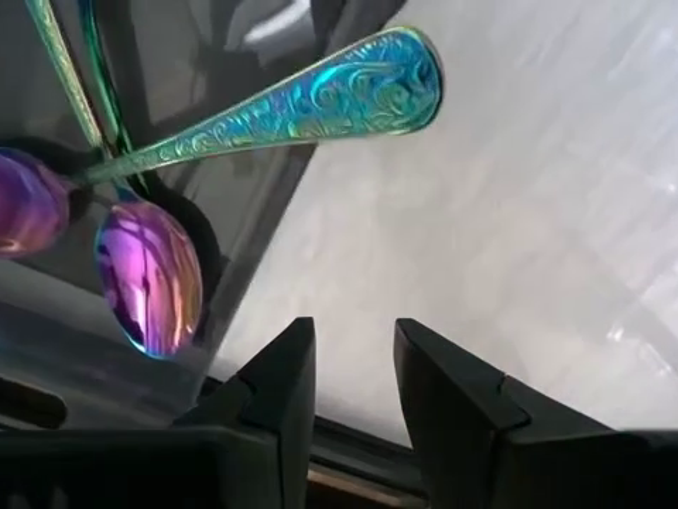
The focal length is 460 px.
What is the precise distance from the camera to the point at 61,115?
0.530 feet

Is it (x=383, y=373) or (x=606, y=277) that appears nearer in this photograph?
(x=606, y=277)

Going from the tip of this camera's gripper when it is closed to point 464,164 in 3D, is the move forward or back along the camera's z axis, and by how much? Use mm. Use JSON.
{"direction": "forward", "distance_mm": 64}

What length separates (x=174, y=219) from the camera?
0.170 m

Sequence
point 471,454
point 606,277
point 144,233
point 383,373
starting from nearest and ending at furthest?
point 471,454 → point 144,233 → point 606,277 → point 383,373

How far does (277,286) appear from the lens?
20.0cm

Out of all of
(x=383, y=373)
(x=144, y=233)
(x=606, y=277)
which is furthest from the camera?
(x=383, y=373)

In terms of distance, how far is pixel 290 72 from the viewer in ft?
0.513

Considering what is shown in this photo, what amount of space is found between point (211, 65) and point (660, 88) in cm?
15.3

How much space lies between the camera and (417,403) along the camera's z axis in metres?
0.089

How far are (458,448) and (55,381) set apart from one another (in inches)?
8.76

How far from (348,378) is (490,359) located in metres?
0.069

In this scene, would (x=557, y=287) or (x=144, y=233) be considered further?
(x=557, y=287)

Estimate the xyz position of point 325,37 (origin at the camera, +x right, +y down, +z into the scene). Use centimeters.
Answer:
(-0.5, -7.1, 15.1)

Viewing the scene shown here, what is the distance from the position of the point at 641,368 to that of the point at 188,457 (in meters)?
0.249

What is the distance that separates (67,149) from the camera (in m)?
0.168

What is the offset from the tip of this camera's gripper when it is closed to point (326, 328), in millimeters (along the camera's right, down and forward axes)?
(-9, 14, 102)

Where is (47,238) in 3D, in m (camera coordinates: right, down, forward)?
(-0.112, -0.006, 0.169)

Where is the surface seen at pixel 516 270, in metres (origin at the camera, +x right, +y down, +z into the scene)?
(0.074, 0.007, 0.197)

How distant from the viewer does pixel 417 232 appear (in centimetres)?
18.8

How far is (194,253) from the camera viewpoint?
17.5 centimetres

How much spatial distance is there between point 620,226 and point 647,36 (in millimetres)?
70

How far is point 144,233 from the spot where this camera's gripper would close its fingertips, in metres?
0.092

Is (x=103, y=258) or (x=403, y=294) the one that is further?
(x=403, y=294)

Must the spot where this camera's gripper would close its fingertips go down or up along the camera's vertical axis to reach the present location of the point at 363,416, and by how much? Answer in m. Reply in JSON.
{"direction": "down", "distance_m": 0.066}

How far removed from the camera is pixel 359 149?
170 millimetres

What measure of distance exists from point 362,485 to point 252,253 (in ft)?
0.486
